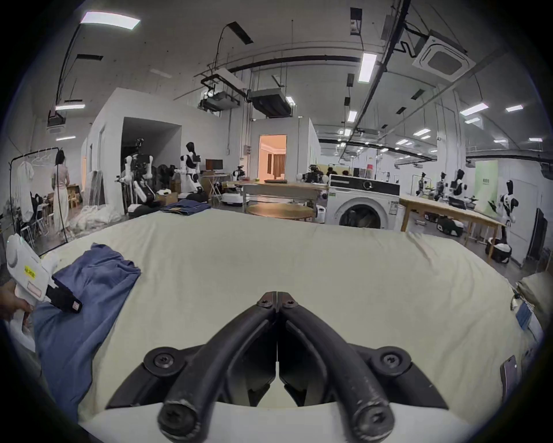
Report the point-to-point distance between pixel 314,96 and pixel 189,130. Give it in meters. Return JSON.
Answer:
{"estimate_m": 6.30}
Measure the straight-line distance from pixel 230,297 to pixel 162,147. Give it in meters. Return JSON.
Answer:
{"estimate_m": 6.02}
How distant is pixel 149,207 from pixel 275,169 in meters? Return JSON.
Answer:
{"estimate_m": 5.41}
